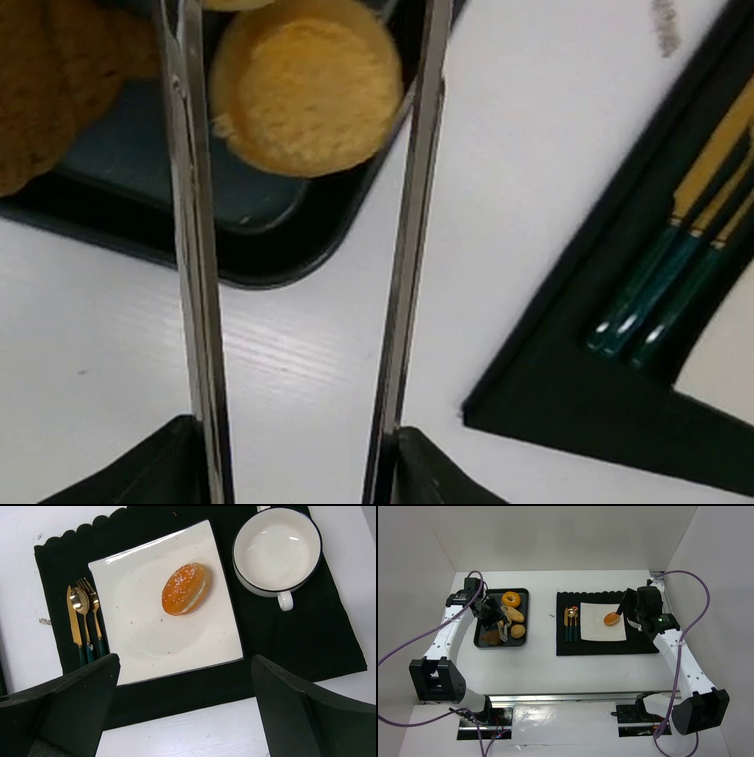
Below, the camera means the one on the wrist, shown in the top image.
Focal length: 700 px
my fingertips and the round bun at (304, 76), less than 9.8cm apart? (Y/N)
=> N.
